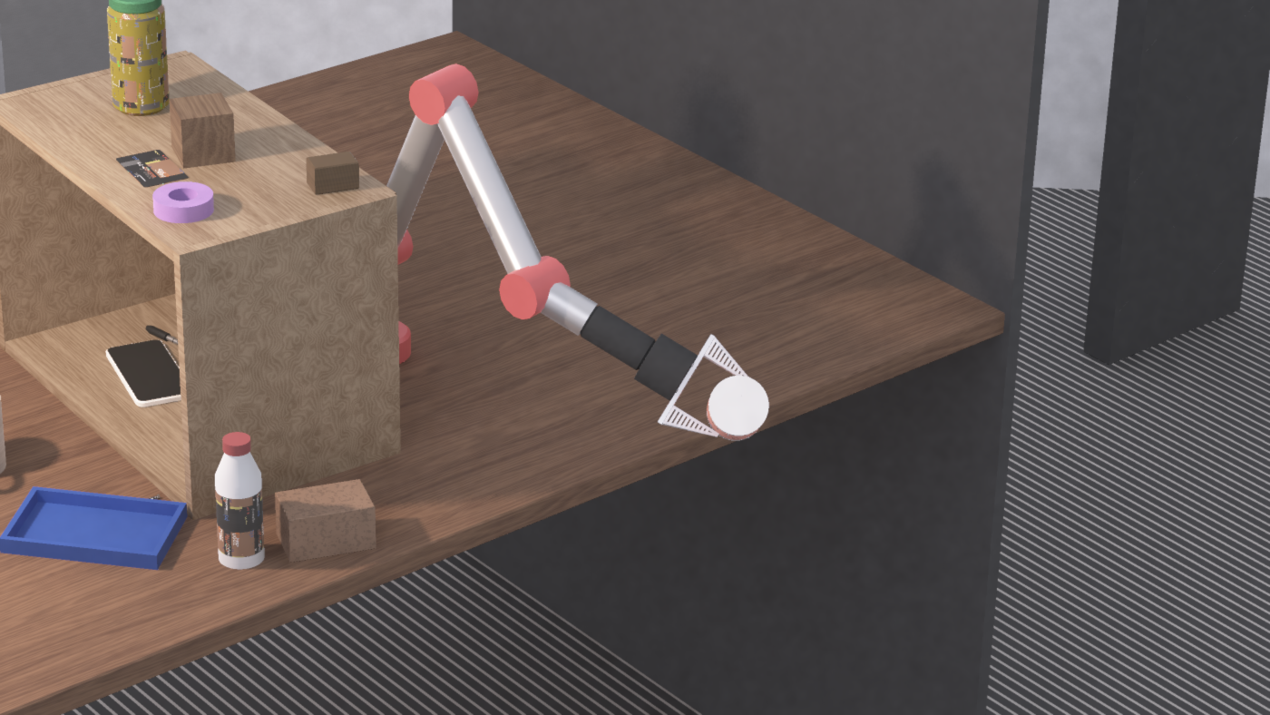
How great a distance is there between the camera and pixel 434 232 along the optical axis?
13.917ft

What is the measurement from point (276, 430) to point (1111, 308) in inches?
100.80

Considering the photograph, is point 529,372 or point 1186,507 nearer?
point 529,372

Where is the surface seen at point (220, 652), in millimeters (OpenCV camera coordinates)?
(-643, 458, 4992)

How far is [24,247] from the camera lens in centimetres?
388.2

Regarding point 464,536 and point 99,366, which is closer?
point 464,536

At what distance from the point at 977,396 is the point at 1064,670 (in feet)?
3.177

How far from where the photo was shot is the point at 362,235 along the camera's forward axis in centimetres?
356.9

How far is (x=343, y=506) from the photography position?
138.52 inches

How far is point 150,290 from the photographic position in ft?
13.183

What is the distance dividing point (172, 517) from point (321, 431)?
20.2cm

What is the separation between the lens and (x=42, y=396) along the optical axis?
3.832 m

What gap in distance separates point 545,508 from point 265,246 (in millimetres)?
450

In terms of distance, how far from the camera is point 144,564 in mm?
3498

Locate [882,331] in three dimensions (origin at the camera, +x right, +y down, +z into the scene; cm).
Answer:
(30.9, -3.2, 402.4)

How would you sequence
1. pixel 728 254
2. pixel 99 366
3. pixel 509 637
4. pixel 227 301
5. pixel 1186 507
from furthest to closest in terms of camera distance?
pixel 1186 507
pixel 509 637
pixel 728 254
pixel 99 366
pixel 227 301

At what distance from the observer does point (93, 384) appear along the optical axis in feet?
12.574

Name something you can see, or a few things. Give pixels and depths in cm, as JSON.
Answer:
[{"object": "bottle", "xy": [239, 504], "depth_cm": 346.5}, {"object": "box", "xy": [325, 520], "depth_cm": 350.7}]
